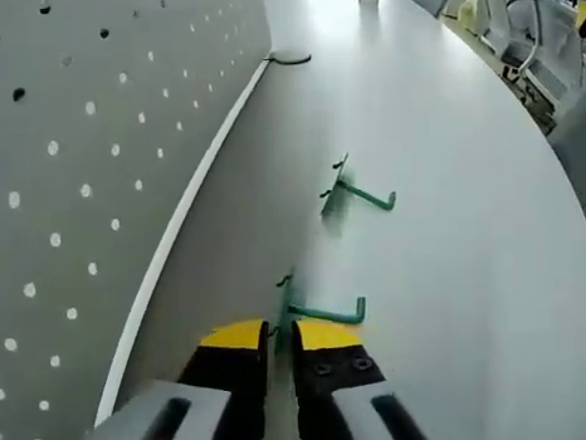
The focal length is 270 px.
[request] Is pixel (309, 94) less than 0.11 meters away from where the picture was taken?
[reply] No.
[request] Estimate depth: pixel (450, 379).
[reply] 0.100 meters.
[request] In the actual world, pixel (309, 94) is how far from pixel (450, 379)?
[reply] 0.262 meters.
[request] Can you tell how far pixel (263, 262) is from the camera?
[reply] 0.149 meters.
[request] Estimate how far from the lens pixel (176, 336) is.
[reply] 0.125 meters.
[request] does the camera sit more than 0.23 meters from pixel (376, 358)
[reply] No.
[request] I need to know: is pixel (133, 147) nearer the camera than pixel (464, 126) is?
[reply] Yes.
